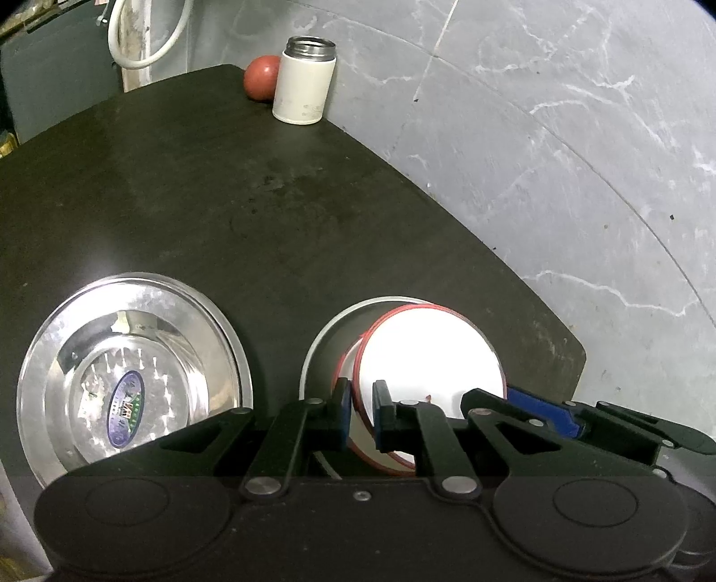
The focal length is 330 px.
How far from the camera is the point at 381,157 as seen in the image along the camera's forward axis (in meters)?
0.387

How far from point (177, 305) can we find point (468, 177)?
0.299 m

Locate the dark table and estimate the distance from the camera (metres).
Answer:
[223, 192], 0.287 metres

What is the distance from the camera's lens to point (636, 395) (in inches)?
11.29

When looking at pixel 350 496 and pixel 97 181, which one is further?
pixel 97 181

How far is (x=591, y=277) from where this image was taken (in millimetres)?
278

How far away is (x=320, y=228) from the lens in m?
0.294

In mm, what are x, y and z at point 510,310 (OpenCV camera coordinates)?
(146, 3, 307)

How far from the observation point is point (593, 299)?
28.6cm

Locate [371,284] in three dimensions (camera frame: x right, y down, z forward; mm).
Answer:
(7, -19, 276)

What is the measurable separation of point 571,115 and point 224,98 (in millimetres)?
432

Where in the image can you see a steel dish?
(319, 340)

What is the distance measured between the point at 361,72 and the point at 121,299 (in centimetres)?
34.9

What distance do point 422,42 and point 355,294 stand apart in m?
0.267

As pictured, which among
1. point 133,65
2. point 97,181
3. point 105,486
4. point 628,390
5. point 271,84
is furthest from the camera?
point 133,65

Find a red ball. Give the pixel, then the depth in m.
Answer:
(262, 83), 0.353 m

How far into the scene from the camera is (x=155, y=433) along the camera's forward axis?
0.544 ft

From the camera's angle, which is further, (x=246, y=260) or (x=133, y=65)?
(x=133, y=65)

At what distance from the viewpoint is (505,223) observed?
1.057ft

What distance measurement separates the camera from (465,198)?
0.341 m
